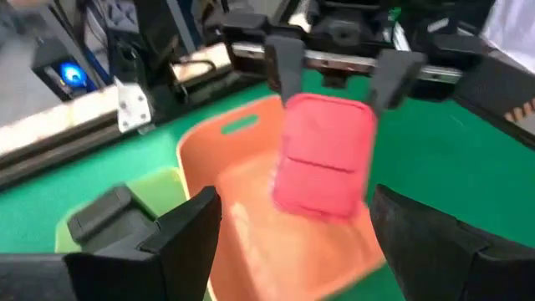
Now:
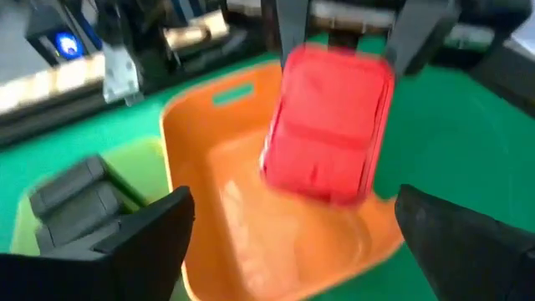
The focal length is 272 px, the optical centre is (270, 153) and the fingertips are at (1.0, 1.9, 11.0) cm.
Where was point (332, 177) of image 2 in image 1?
[331, 201]
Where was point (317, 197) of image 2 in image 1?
[318, 215]
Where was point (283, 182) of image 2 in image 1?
[288, 205]
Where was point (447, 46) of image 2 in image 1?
[424, 79]
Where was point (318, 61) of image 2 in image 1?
[313, 102]
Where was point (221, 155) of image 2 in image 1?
[231, 179]
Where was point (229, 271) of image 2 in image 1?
[244, 283]
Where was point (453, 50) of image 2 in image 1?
[429, 82]
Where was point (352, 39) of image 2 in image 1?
[341, 79]
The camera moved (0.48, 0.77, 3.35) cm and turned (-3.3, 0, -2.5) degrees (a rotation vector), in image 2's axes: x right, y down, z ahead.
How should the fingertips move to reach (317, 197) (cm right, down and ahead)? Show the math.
In image 1: (318, 215)
Lens distortion: small
Corrected for the turn = (318, 215) rotated by (3.3, 0, 2.5) degrees = (315, 201)
Parallax in y = 201 - 197 = 4 px, too small to triangulate
Depth: about 11.0 cm
Right of the camera = (x - centre x) * depth / focal length = (317 - 270) * 11.0 / 272 = 1.9 cm
Down from the camera = (y - centre y) * depth / focal length = (197 - 153) * 11.0 / 272 = 1.8 cm
Offset = (right, down, depth) - fingertips = (1.9, 1.8, 11.0) - (1.0, 1.9, 11.0) = (0.9, -0.1, 0.0) cm
Between the fingers? yes
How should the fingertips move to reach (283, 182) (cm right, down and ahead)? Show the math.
In image 1: (288, 205)
Lens distortion: small
Corrected for the turn = (288, 205) rotated by (3.3, 0, 2.5) degrees = (286, 190)
Parallax in y = 190 - 182 = 8 px, too small to triangulate
Depth: about 11.0 cm
Right of the camera = (x - centre x) * depth / focal length = (283 - 270) * 11.0 / 272 = 0.5 cm
Down from the camera = (y - centre y) * depth / focal length = (182 - 153) * 11.0 / 272 = 1.2 cm
Offset = (right, down, depth) - fingertips = (0.5, 1.2, 11.0) - (1.0, 1.9, 11.0) = (-0.5, -0.7, 0.0) cm
Between the fingers? yes
